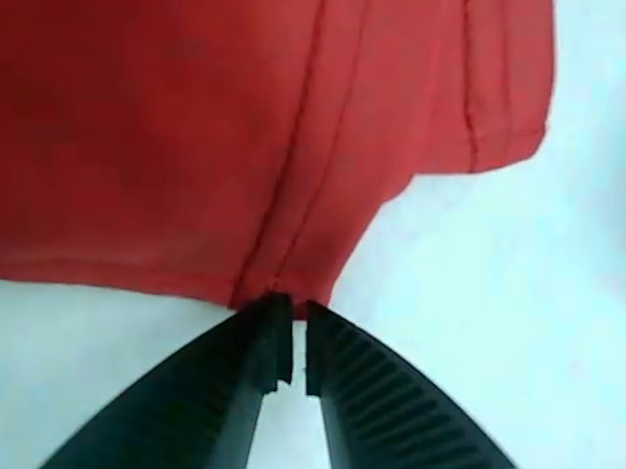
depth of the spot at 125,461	8.5 cm
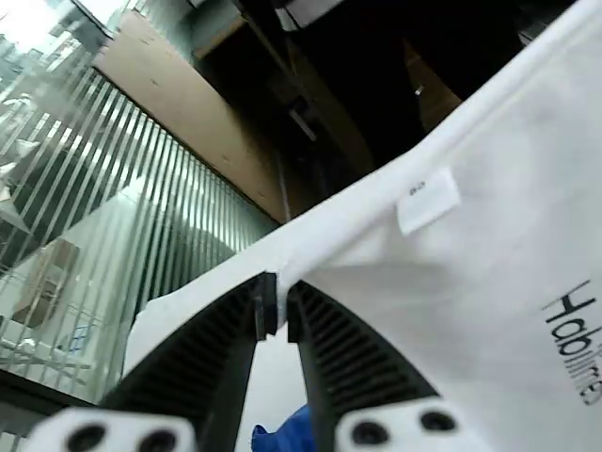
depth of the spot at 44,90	119.5 cm
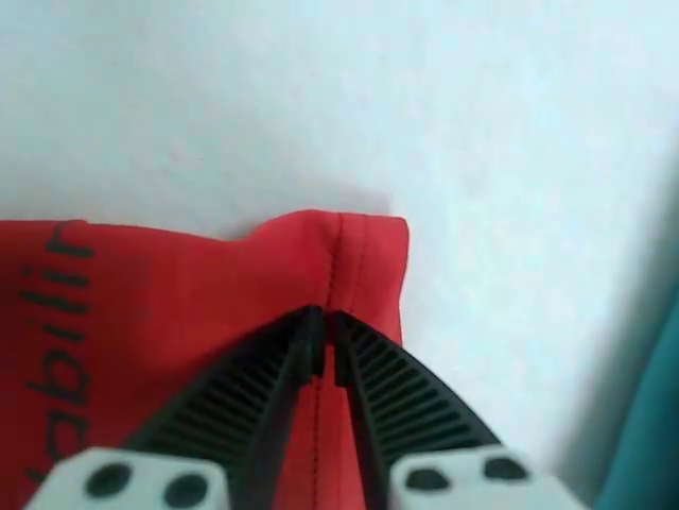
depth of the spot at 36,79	12.2 cm
